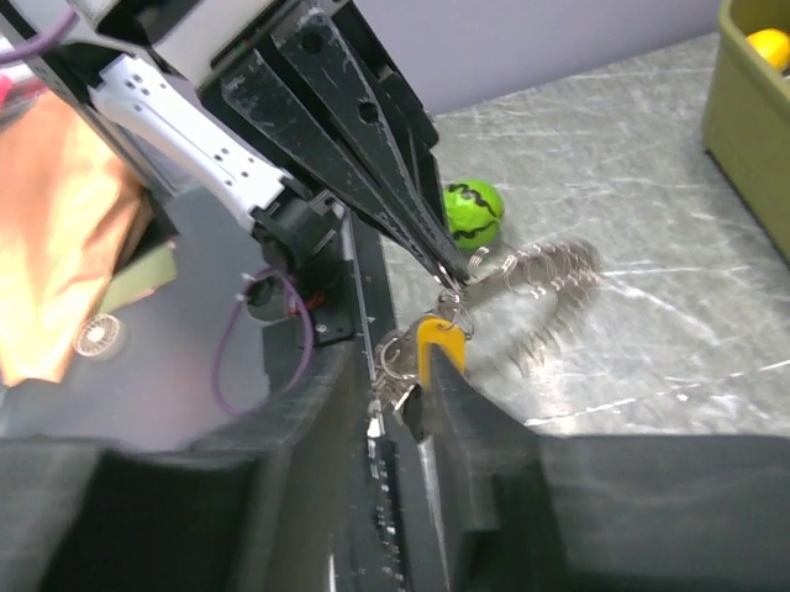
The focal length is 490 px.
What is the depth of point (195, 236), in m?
0.727
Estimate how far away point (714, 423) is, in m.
0.437
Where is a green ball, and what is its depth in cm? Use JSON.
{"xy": [473, 202], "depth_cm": 54.4}
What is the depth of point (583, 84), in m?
0.729
